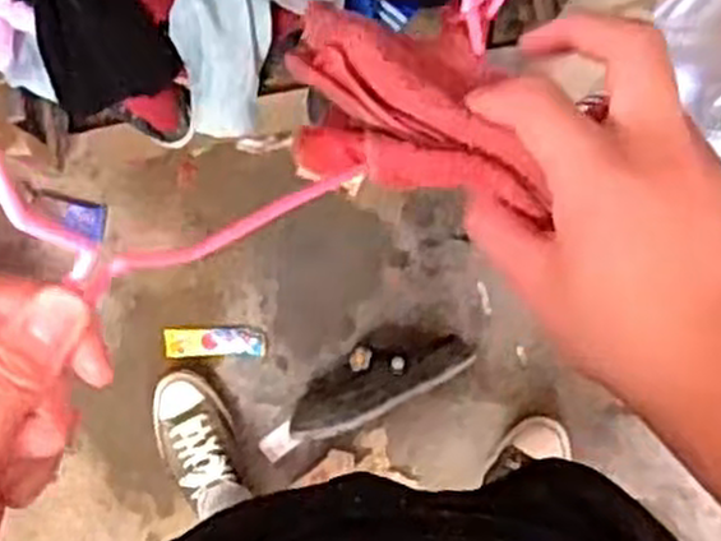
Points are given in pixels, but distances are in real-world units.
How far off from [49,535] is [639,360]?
1211mm

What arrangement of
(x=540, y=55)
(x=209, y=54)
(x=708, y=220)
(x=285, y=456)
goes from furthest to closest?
(x=285, y=456)
(x=209, y=54)
(x=540, y=55)
(x=708, y=220)

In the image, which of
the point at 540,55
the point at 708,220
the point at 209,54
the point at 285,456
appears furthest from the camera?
the point at 285,456

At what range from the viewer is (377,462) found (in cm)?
142.7

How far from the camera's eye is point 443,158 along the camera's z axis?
1.398ft

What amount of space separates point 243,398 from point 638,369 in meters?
1.088

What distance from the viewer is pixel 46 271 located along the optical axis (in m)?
1.390

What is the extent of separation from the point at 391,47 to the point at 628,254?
0.136 meters

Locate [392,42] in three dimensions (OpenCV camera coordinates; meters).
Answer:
(0.013, -0.098, 0.437)

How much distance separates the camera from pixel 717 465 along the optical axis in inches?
14.88

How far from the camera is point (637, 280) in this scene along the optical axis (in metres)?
0.378

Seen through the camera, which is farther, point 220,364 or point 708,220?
point 220,364

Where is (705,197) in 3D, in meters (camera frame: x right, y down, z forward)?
(0.121, -0.026, 0.380)

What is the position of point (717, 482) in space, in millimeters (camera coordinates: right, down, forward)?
(124, 75, 377)

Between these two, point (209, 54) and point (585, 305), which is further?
point (209, 54)

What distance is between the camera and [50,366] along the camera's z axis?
31.3 centimetres

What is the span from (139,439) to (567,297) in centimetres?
113.7

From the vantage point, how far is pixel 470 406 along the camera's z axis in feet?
4.650

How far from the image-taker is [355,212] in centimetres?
142.7

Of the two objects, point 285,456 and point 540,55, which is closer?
point 540,55

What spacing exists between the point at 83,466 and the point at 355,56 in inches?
43.97

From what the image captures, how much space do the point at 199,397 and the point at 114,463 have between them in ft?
0.541

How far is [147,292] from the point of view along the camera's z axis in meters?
1.443
